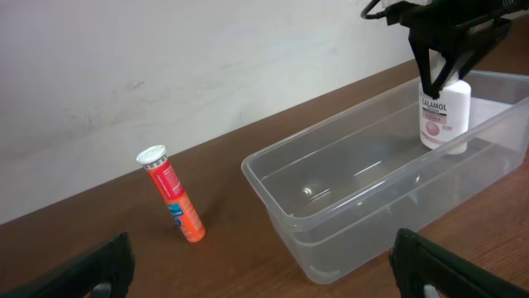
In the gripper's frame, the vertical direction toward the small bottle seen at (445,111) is down.
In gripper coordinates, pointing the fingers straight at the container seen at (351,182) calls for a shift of 119 millimetres to the right and 130 millimetres down.
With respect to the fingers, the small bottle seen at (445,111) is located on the right.
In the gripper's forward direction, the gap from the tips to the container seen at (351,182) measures 240 millimetres.
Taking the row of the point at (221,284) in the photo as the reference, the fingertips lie above it.
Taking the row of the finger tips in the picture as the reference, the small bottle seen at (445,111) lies above it.
